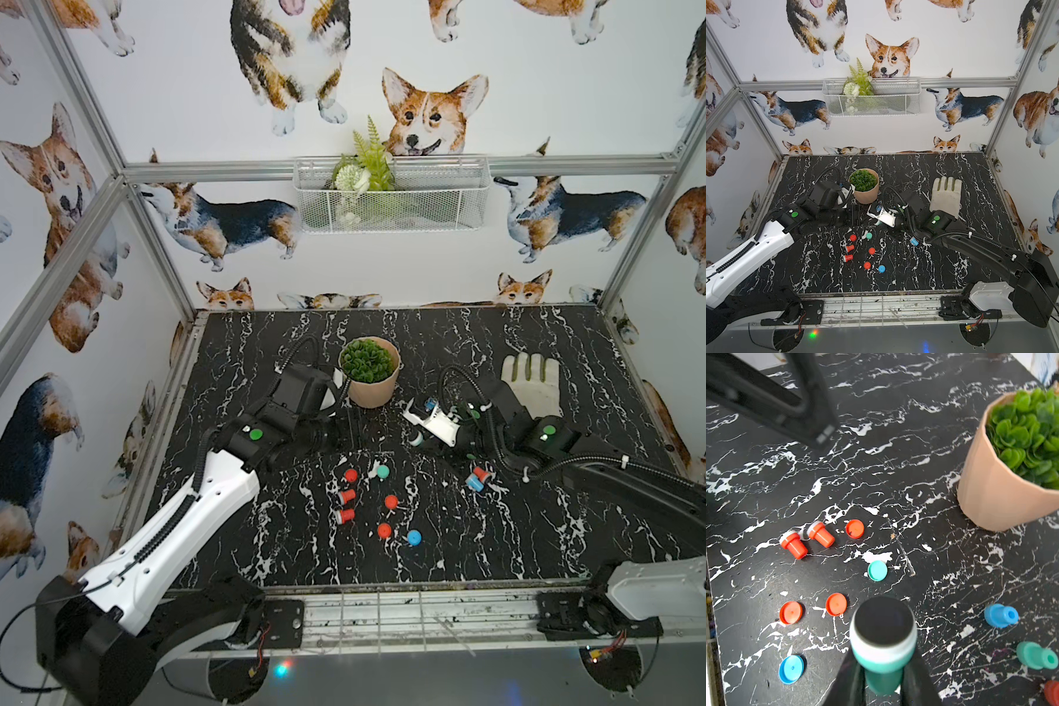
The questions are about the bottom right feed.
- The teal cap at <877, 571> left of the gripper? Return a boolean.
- true
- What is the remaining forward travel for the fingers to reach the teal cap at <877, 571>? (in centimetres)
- 15.6 cm
